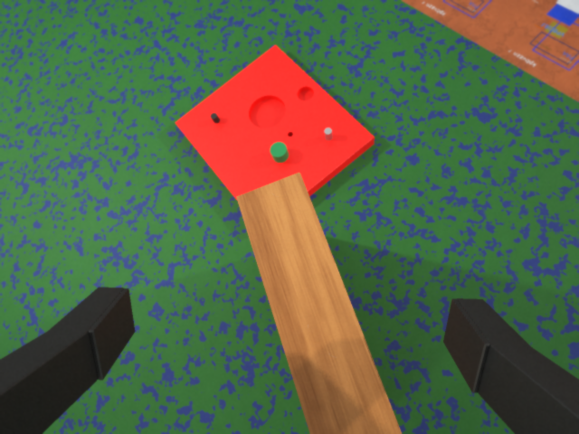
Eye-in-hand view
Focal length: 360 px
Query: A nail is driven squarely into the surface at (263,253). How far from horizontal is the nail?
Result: 90 deg
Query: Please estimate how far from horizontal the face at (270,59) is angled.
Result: 0 deg
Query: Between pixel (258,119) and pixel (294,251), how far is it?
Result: 7 inches
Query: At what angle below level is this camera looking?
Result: 70 deg
